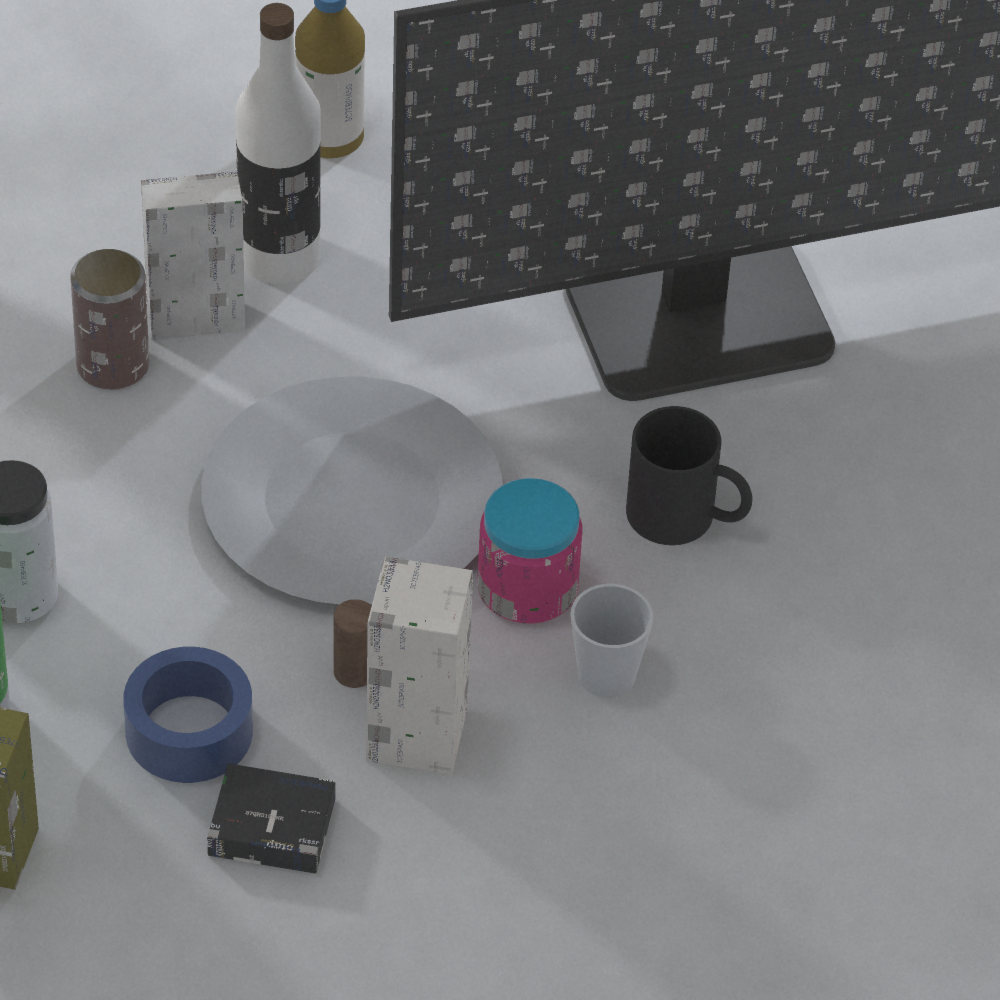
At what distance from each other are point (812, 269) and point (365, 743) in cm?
69.5

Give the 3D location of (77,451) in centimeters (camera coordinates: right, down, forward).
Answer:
(-37.5, -4.3, 361.1)

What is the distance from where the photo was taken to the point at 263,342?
370.4 cm

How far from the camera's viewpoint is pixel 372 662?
10.810 feet

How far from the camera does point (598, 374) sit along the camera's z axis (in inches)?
145.37

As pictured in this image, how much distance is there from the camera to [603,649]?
133.28 inches

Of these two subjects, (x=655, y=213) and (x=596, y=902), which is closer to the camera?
(x=596, y=902)

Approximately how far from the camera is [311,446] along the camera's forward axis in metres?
3.618

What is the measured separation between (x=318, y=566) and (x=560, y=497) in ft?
0.743

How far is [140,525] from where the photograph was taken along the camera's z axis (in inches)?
140.04

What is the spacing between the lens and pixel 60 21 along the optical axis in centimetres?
397.5

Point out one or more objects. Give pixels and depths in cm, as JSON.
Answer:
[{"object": "jar", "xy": [529, 551], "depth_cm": 342.4}, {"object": "box", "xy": [271, 818], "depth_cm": 332.2}]

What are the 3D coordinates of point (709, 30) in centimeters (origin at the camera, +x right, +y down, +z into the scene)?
(17.8, -40.0, 345.7)

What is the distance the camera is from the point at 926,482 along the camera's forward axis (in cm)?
362.0

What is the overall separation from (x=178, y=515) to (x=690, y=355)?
496 mm

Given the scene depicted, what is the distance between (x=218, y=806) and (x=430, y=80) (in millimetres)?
632

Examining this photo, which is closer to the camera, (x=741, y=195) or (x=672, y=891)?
(x=672, y=891)
